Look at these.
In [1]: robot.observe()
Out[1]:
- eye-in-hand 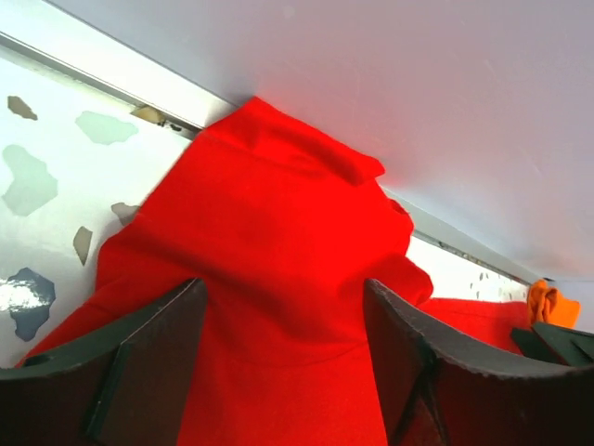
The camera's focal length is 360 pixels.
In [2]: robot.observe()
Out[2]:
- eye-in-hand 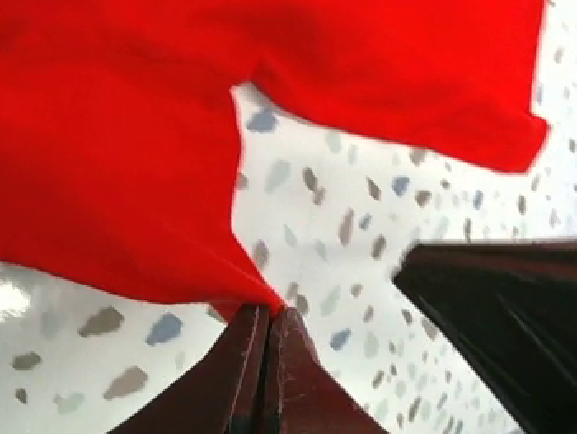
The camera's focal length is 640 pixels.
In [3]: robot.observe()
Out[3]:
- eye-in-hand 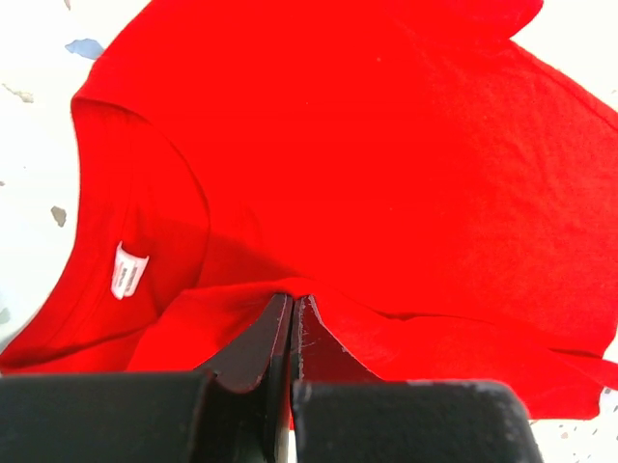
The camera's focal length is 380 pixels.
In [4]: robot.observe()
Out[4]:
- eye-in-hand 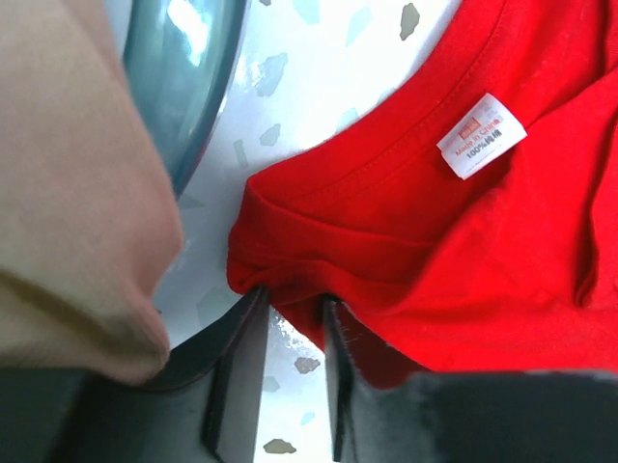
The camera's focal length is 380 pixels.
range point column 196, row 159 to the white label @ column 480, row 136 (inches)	4
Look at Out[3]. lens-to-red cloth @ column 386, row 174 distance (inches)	11
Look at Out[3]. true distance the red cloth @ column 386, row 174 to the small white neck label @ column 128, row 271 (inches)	8
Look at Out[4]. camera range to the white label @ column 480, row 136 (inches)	5
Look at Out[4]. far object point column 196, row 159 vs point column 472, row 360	point column 472, row 360
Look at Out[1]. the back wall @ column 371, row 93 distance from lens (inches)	6
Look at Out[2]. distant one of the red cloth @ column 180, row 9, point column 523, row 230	point column 523, row 230
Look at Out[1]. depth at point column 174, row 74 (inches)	6
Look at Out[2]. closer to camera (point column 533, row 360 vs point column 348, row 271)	point column 533, row 360
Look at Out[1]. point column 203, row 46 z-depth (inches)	6
